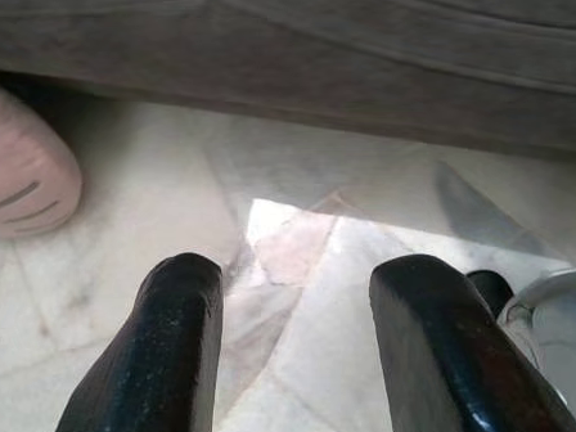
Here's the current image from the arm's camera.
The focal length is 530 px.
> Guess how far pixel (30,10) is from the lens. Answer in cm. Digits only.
36.4
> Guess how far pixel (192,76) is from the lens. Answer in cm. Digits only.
41.4
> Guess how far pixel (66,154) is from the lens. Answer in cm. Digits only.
60.9
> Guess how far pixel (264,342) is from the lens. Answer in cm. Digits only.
66.0
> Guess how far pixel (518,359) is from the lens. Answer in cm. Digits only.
6.5
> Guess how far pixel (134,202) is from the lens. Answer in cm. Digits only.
72.4
